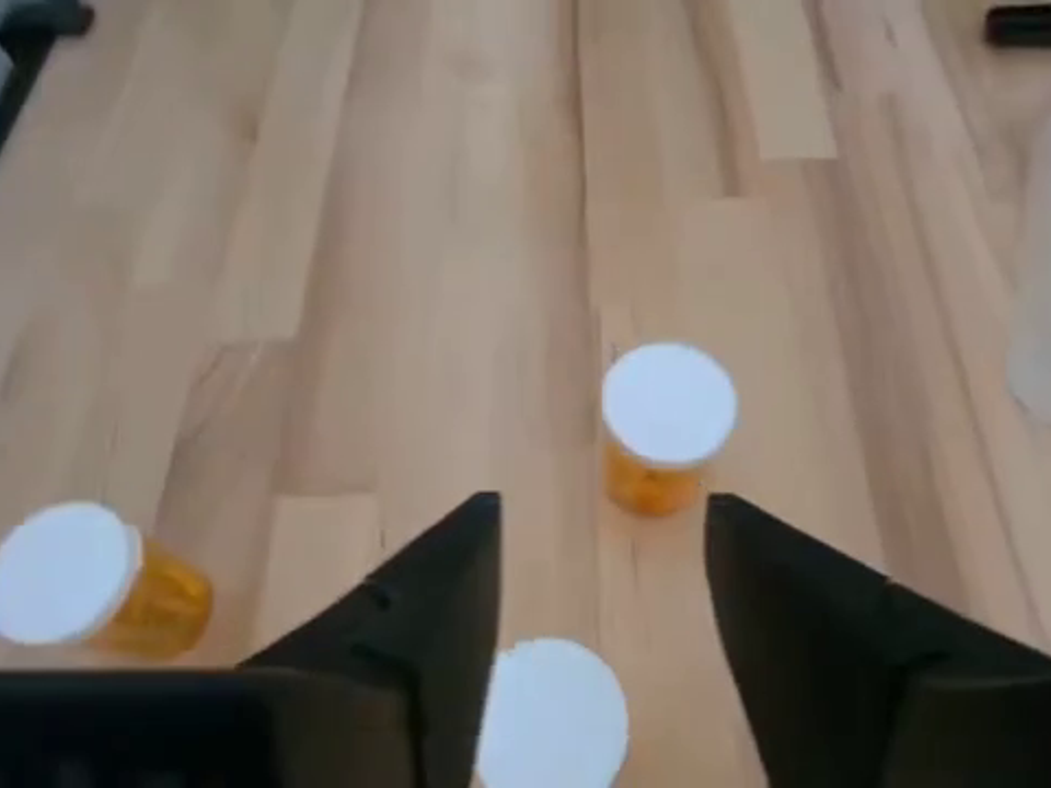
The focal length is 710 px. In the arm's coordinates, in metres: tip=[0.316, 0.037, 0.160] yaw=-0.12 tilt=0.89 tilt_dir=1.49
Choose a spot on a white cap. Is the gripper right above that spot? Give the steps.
White cap: at (64, 565)
Where the gripper would land: (603, 651)
Error right in the image ≈ -0.164 m
Error up in the image ≈ 0.025 m
Image right, in the arm's axes = (cos(yaw), sin(yaw)) = (cos(-0.12), sin(-0.12)) = (0.993, -0.120)
Image up, in the arm's axes = (-sin(yaw), cos(yaw)) = (0.120, 0.993)
Move = error right × image right + error up × image up = -0.164 × (0.993, -0.120) + 0.025 × (0.120, 0.993) = (-0.160, 0.045) m
Goal = tip + move = (0.316, 0.037) + (-0.160, 0.045) = (0.156, 0.082) m
Distance to move = √((-0.160)² + 0.045²) = 0.166 m
Lined up (within 0.02 m)? 0.166 ≥ 0.02, so no
